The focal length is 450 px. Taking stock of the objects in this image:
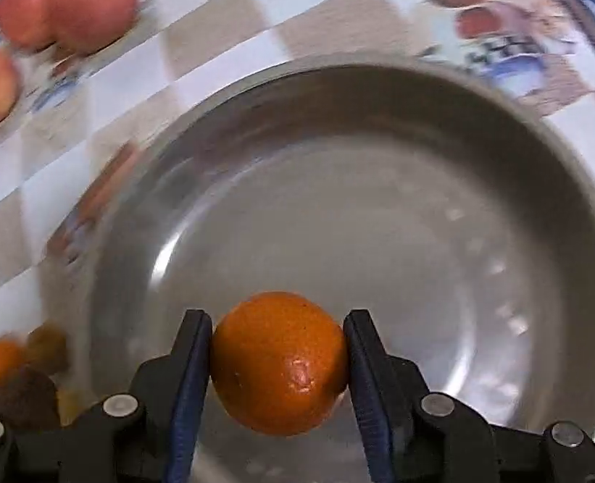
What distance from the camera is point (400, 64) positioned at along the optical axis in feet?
0.588

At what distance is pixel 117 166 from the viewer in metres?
0.241

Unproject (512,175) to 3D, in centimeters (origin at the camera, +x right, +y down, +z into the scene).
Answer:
(9.1, -2.6, 17.1)

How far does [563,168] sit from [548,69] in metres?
0.076

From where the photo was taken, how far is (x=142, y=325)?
0.671 feet

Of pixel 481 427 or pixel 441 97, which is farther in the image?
pixel 441 97

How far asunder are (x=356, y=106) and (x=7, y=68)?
0.949ft

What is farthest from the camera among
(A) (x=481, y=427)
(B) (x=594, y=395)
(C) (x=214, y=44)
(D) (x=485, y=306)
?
(C) (x=214, y=44)

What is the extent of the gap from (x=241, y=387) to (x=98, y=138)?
0.208m

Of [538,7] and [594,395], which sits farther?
[538,7]

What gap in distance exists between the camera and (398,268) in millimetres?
188

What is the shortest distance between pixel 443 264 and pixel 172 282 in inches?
5.02

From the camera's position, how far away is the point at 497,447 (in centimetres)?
7.4

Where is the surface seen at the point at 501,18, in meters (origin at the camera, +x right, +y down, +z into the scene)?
(0.111, -0.116, 0.197)

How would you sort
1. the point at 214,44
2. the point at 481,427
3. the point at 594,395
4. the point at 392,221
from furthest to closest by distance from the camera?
the point at 214,44 > the point at 392,221 > the point at 594,395 > the point at 481,427

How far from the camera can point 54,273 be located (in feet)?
0.789

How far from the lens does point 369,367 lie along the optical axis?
0.095 metres

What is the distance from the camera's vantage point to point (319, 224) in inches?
8.02

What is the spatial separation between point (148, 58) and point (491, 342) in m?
0.258

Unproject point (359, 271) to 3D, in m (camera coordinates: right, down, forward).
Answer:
(0.027, 0.013, 0.192)

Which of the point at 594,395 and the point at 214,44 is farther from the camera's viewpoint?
the point at 214,44

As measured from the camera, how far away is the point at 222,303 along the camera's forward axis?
20.5cm
